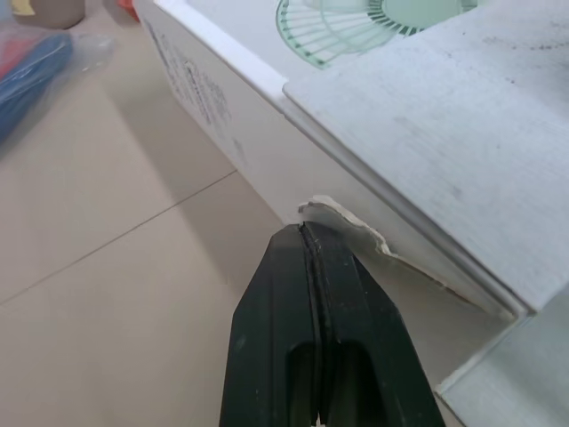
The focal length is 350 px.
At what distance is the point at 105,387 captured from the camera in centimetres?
14.0

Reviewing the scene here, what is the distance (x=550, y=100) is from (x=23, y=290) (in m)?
0.230

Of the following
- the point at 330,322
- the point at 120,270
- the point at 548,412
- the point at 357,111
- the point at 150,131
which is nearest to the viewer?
the point at 330,322

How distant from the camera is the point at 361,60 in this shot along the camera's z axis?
0.113 m

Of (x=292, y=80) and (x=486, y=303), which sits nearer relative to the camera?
(x=486, y=303)

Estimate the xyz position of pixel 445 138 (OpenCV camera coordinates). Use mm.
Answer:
(41, -19, 89)

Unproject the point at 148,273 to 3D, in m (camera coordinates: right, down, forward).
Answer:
(-0.068, 0.029, 0.171)

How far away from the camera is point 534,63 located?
0.344ft

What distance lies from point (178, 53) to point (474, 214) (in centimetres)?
15.9

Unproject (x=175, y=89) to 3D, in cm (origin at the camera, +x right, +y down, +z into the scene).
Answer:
(-7.3, -8.2, 22.8)

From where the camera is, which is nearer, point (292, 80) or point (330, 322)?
point (330, 322)

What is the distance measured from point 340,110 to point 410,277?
4.9 cm

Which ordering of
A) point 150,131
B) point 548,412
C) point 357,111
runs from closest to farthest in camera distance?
point 357,111
point 548,412
point 150,131

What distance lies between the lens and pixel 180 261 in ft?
0.569

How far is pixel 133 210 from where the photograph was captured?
198mm

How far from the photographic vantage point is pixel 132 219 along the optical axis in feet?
0.636

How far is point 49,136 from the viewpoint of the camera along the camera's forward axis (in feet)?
0.824

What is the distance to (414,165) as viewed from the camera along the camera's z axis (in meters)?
0.084

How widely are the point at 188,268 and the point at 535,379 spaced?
148mm

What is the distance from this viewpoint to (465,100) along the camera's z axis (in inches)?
3.83

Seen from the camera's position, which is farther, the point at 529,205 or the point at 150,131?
the point at 150,131

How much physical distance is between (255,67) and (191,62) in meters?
0.059
